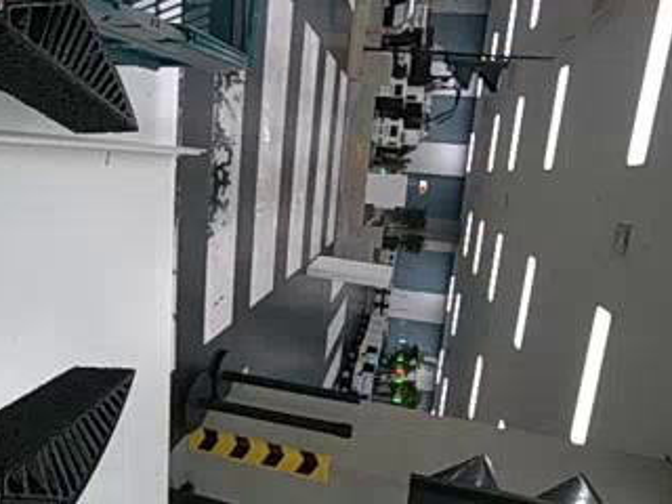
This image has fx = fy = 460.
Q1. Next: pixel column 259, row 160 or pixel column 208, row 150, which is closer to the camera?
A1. Pixel column 208, row 150

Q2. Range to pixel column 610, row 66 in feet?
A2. 14.8 feet

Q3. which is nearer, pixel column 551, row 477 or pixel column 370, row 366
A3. Pixel column 551, row 477

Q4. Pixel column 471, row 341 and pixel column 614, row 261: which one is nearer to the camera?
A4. Pixel column 614, row 261

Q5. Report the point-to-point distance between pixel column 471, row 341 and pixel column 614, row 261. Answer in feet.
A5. 20.7 feet

